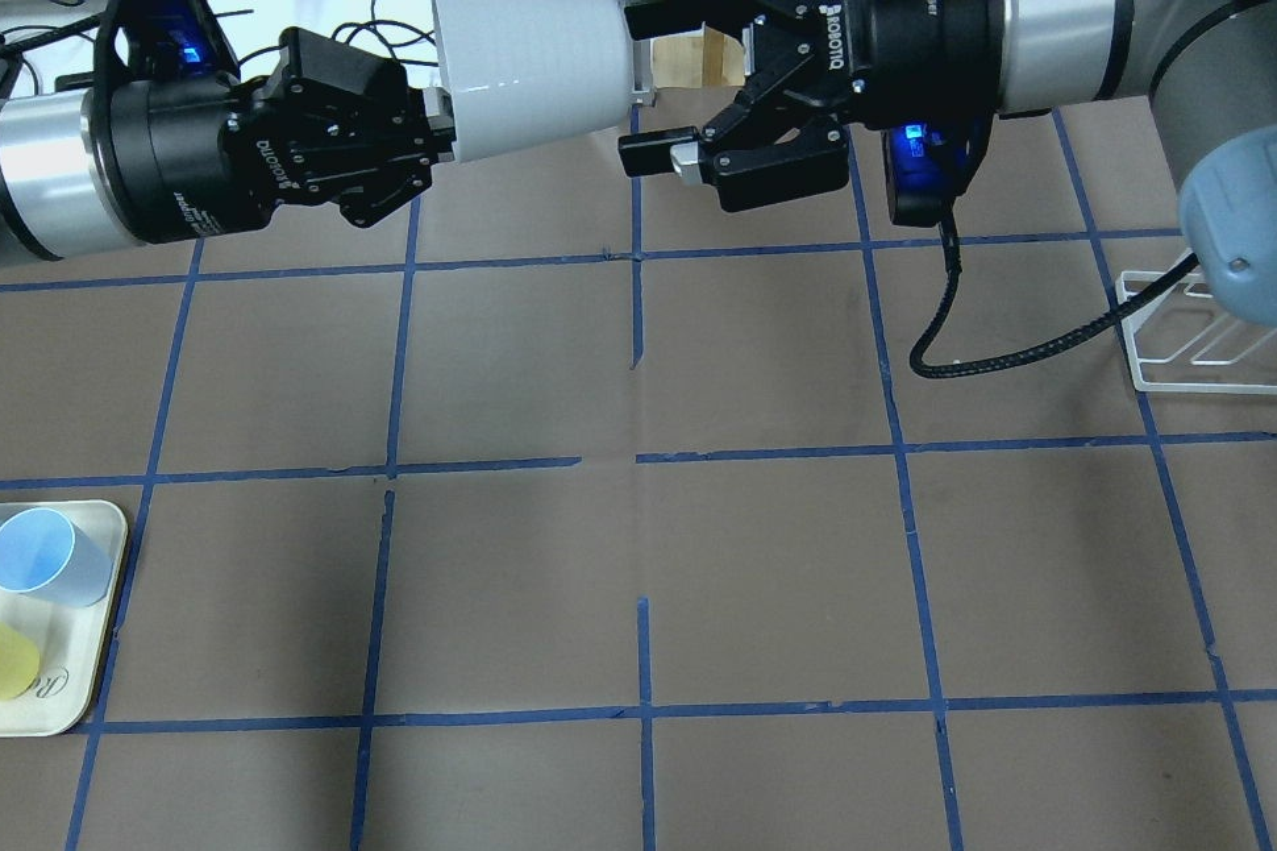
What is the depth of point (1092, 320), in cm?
91.2
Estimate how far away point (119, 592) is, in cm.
85.7
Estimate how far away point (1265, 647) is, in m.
0.780
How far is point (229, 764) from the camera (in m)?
0.787
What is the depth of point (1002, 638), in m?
0.797
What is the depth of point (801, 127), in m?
0.408
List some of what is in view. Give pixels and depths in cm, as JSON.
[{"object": "cream plastic tray", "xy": [69, 639], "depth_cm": 83.8}]
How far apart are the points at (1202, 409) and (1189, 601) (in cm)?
19.4
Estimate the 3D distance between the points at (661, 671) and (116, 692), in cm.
48.4
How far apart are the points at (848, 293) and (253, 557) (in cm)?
64.3
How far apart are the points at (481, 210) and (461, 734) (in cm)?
56.8
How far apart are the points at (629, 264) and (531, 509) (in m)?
0.295
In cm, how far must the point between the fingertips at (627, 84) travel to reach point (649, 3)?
4.6
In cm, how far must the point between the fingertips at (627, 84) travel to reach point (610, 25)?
4.6
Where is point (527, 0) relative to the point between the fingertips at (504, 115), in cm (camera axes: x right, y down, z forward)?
1.7, -2.7, -6.0
